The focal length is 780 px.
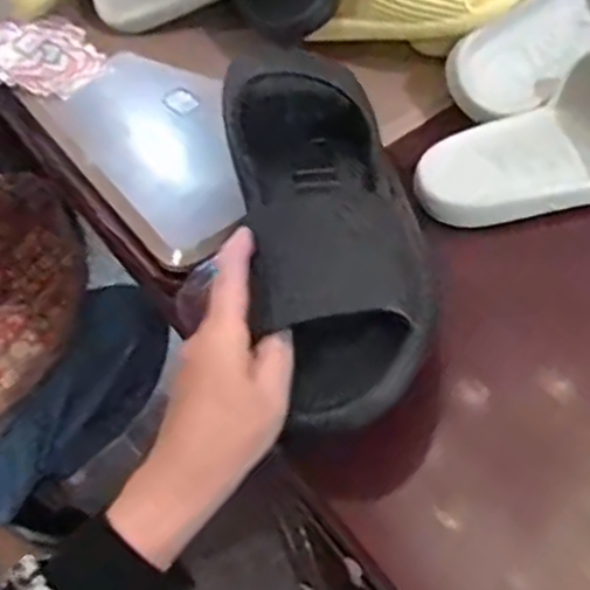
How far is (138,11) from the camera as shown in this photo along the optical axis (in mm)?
768

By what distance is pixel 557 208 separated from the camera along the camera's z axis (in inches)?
22.09

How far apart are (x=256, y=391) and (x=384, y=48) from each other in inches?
14.97

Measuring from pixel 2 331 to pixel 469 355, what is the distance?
1.774 feet

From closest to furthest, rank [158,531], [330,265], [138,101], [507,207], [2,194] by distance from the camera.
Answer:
1. [158,531]
2. [330,265]
3. [507,207]
4. [138,101]
5. [2,194]

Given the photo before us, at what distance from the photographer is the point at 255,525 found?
117.8 cm

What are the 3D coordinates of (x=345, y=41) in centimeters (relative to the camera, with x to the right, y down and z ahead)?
(4.3, -22.3, 66.9)

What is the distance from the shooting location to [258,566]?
3.857 ft

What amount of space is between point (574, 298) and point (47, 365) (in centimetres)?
58.5

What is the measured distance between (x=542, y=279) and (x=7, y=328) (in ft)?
1.969

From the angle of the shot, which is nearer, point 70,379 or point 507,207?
point 507,207

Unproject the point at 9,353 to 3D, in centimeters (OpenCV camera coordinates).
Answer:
(-30.0, 5.9, 89.1)

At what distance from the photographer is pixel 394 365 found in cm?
44.2

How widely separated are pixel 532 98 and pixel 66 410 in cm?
60.3

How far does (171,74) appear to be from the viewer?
0.732 m

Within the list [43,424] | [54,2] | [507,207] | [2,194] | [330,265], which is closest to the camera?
[330,265]

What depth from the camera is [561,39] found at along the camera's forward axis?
618 millimetres

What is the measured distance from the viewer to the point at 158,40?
0.757 meters

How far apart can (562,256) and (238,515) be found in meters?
0.745

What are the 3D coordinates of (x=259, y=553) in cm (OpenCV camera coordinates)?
(-4.5, 36.4, 117.6)

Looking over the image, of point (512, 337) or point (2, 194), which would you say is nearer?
point (512, 337)

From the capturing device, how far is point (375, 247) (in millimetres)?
476
